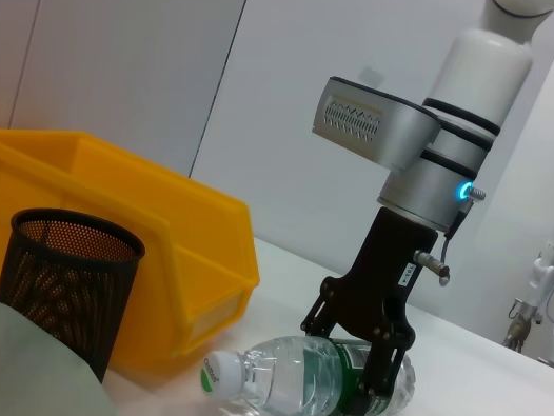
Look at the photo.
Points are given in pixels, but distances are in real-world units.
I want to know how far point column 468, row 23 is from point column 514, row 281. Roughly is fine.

1751 mm

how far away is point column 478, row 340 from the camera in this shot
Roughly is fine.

806 mm

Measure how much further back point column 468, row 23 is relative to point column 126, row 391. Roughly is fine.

368 mm

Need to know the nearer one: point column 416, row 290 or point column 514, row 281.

Point column 416, row 290

